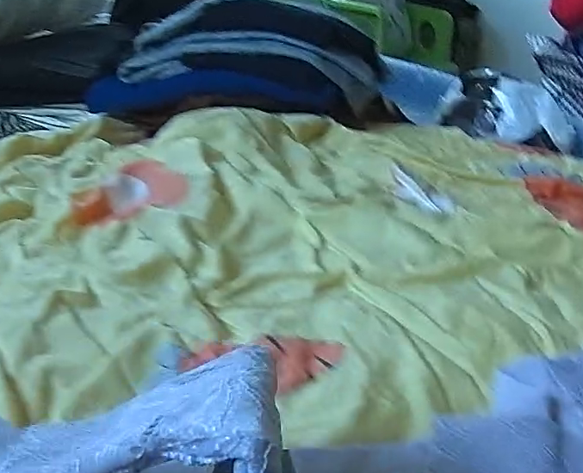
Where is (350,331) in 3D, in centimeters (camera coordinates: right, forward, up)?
(3.1, 33.1, -4.9)

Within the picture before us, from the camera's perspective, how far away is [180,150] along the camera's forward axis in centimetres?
48.7

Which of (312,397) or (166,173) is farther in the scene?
(166,173)

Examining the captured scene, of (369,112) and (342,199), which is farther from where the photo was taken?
(369,112)

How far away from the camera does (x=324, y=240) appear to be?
418 millimetres

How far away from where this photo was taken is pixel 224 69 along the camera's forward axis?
0.65m

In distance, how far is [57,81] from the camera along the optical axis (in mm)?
735

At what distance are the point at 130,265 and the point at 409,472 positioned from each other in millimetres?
197

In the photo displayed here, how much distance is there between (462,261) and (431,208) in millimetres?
97

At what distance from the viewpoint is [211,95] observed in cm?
64.7

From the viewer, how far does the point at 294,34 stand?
0.65 m

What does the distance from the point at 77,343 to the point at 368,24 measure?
1.92 metres

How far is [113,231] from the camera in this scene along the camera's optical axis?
0.39 meters

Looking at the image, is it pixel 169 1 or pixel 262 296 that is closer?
pixel 262 296

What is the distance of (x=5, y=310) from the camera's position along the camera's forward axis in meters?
0.30

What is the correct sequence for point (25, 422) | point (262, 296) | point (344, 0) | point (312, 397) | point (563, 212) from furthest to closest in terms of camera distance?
point (344, 0) → point (563, 212) → point (262, 296) → point (312, 397) → point (25, 422)

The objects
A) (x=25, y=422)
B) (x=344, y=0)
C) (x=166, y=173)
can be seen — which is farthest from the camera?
(x=344, y=0)

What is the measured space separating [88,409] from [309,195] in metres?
0.25

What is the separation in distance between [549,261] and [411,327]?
0.15m

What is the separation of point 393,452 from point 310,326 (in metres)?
0.10

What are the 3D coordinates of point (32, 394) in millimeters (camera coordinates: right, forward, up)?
(-111, 253, -66)

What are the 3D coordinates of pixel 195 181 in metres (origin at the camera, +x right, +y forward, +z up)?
(-0.066, 0.448, 0.039)

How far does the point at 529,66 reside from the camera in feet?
7.86
